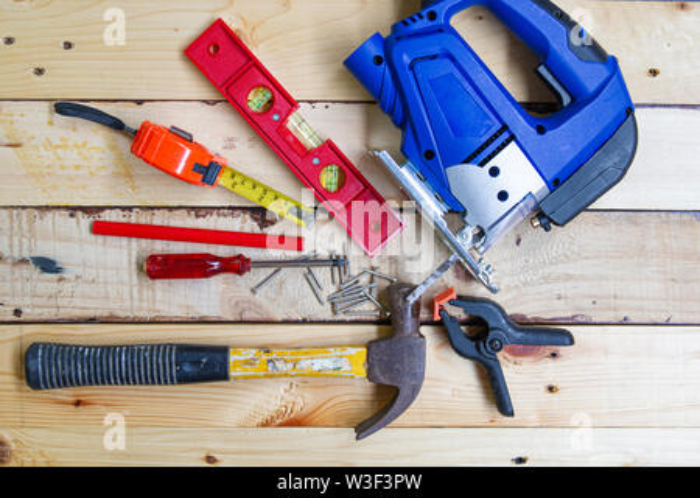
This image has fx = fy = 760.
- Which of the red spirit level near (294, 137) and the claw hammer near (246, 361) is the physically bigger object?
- The claw hammer.
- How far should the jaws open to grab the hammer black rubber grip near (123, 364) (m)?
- 0.030 metres.
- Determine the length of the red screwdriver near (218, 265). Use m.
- 0.156 metres.
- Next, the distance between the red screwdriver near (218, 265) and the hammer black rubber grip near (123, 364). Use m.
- 0.103 metres.
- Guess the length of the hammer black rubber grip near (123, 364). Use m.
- 0.154 metres.
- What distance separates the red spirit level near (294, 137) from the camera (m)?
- 0.593 metres.
